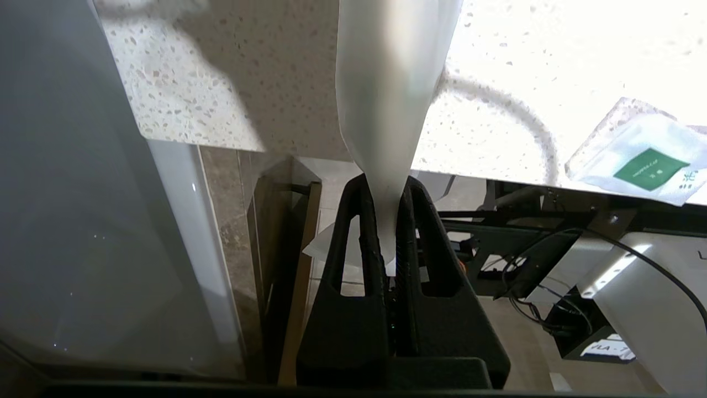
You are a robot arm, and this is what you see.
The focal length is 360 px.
How far away from the viewer does pixel x=532, y=84 sit? Answer: About 0.211 meters from the camera.
Any idea how far pixel x=564, y=150 is from pixel x=68, y=304? Answer: Somewhere around 1.360 meters.
Distance between pixel x=121, y=186 and pixel x=532, y=84 please Answer: Close to 1.127 meters.
Please identify which of pixel x=399, y=192 and pixel x=68, y=304 is nearest the camera. Answer: Pixel x=399, y=192 is nearer the lens.
Estimate depth: pixel x=121, y=186. Answer: About 1.033 meters.
